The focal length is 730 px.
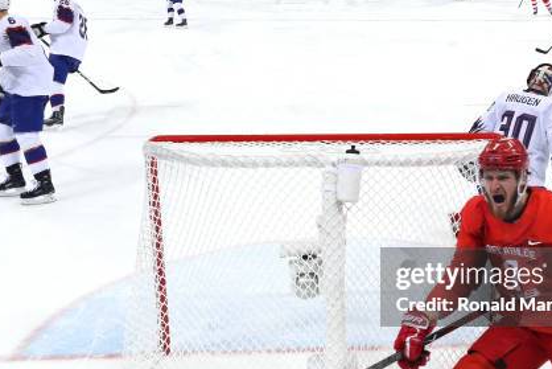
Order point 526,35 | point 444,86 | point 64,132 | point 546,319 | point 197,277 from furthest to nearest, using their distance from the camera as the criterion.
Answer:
1. point 526,35
2. point 444,86
3. point 64,132
4. point 197,277
5. point 546,319

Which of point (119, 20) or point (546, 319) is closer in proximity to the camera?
point (546, 319)

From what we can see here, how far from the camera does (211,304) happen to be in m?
3.29

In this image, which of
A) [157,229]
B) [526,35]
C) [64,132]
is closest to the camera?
[157,229]

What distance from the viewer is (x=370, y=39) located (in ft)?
38.7

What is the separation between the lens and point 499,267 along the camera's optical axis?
223 centimetres

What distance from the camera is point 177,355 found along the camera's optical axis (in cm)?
286

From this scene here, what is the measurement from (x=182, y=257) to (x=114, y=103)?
5046mm

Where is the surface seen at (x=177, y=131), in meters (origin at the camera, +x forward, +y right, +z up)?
(6.63, -0.88, 0.47)

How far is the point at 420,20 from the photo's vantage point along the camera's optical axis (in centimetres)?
1399

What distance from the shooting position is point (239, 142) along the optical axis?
2.54m

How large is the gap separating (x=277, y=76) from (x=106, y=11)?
24.2 feet

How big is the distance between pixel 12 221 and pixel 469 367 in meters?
3.38

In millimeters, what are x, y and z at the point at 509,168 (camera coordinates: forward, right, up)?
(2031, 653, 45)

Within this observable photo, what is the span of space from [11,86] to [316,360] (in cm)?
303

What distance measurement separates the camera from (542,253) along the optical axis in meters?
2.11

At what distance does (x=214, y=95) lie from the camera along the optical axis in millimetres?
8070

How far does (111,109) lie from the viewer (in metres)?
7.52

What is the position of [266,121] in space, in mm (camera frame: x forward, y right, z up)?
(6971, -92, 600)

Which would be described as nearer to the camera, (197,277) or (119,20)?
(197,277)

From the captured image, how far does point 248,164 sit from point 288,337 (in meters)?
0.97

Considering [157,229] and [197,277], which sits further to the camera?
[197,277]

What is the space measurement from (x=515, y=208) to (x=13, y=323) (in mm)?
2371
